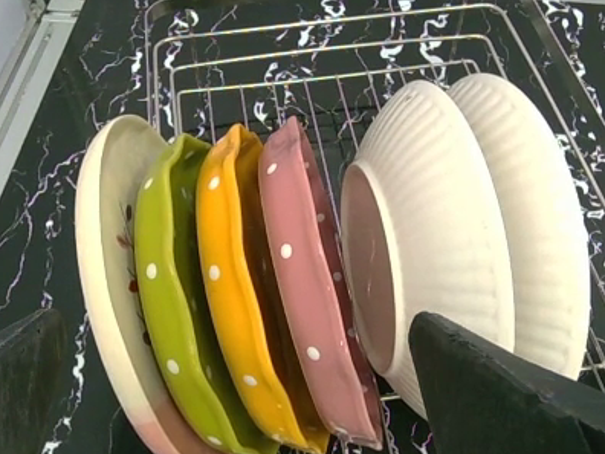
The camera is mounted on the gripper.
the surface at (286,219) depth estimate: 10.9 in.
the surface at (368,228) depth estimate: 12.9 in.
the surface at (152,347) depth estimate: 10.5 in.
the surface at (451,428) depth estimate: 4.8 in.
